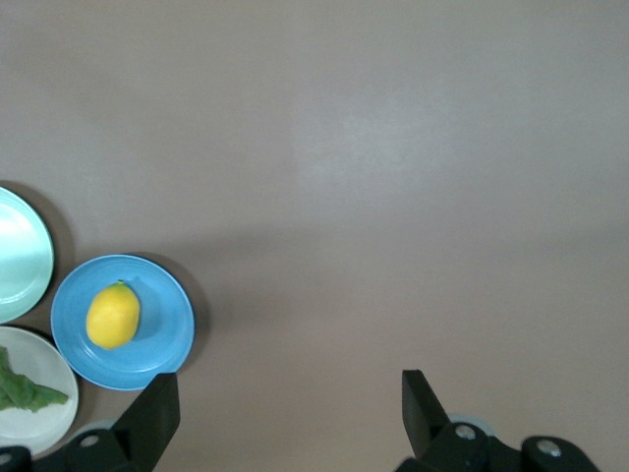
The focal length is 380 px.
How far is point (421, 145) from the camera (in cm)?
52.5
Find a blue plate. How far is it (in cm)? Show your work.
Pixel: (158, 349)
Edge pixels: (61, 352), (182, 289)
Apparent size = sqrt((182 - 61)^2 + (352 - 289)^2) = 136 px
Physical size ≈ 19.4 cm
Depth = focal length * physical size / apparent size = 380 * 19.4 / 136 = 54.2 cm
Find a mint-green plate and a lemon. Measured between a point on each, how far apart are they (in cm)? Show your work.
Mint-green plate: pixel (27, 258), depth ≈ 52.0 cm
Lemon: pixel (112, 320), depth ≈ 48.7 cm
Offset in the image plane ≈ 15.7 cm
Depth offset = 52.0 - 48.7 = 3.3 cm
Distance = sqrt(offset in the image plane^2 + depth offset^2) = sqrt(15.7^2 + 3.3^2) = 16.0 cm
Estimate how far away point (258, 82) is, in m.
0.511
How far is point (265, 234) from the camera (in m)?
0.538
